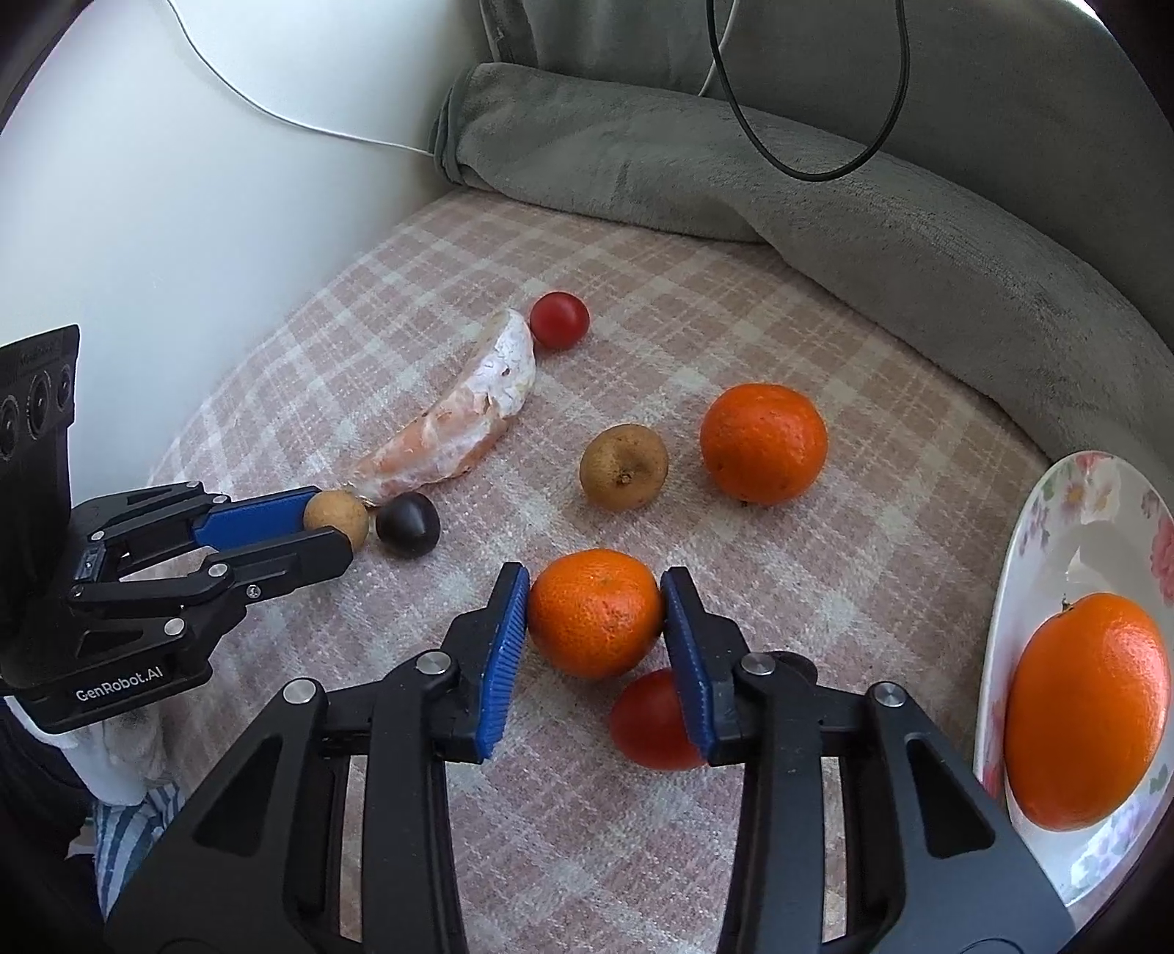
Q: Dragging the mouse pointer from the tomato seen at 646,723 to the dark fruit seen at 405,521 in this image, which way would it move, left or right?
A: left
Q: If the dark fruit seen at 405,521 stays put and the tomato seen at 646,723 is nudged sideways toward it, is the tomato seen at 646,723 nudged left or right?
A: left
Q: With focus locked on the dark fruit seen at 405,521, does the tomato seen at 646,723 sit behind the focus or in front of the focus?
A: in front of the focus
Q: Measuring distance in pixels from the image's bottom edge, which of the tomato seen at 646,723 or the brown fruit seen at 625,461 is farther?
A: the brown fruit
